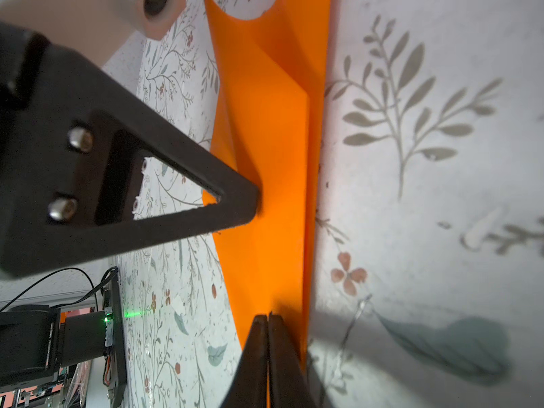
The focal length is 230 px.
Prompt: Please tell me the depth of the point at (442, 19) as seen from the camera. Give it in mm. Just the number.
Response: 61

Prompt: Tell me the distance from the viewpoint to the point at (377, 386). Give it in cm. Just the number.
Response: 6.8

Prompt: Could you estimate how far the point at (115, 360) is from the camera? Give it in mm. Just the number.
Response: 316

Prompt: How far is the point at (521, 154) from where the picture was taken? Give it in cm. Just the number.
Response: 4.9

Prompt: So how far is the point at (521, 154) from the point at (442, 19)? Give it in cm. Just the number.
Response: 3.9

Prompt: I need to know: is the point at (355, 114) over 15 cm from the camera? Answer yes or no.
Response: no

